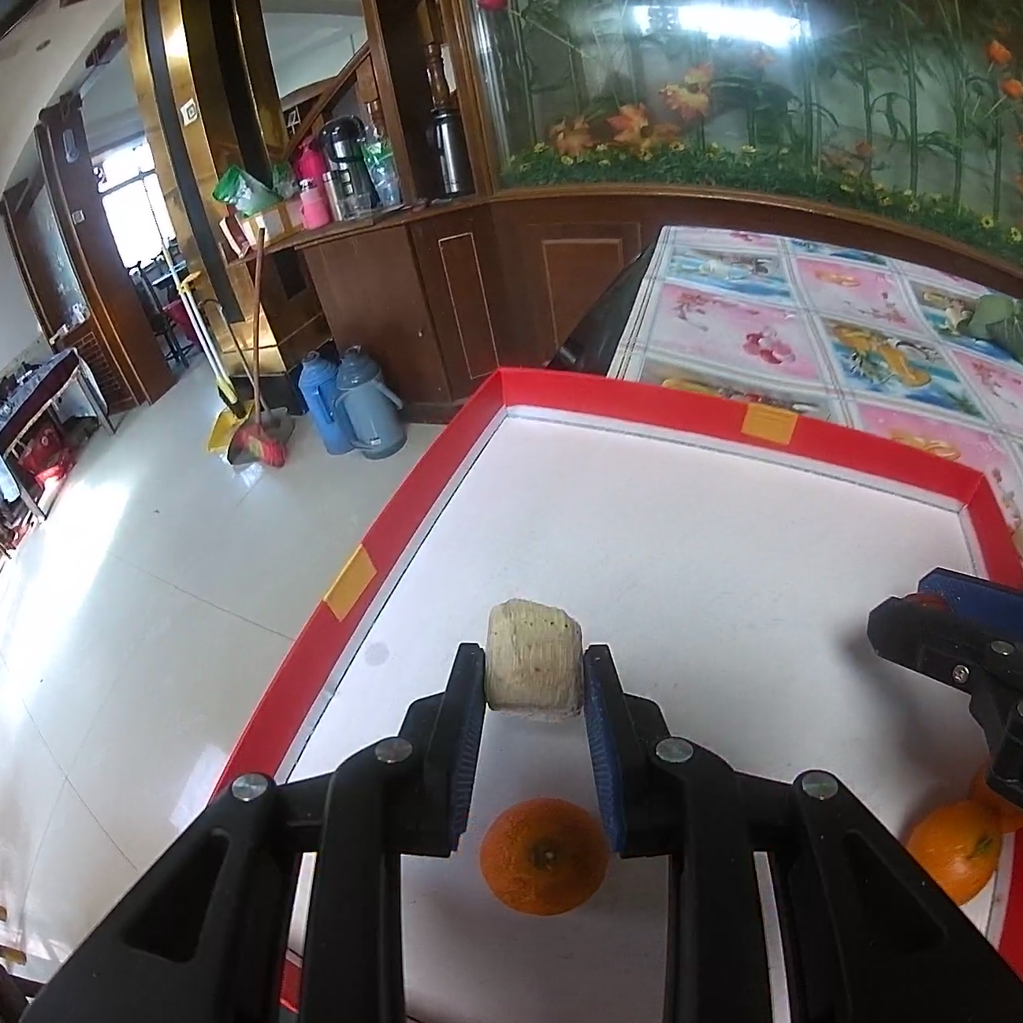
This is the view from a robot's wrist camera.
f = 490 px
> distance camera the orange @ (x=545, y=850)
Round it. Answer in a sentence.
From the lens, the orange @ (x=545, y=850) is about 4 inches away.
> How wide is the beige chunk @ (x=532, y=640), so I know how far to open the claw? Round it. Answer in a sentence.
The estimated width of the beige chunk @ (x=532, y=640) is 1 inch.
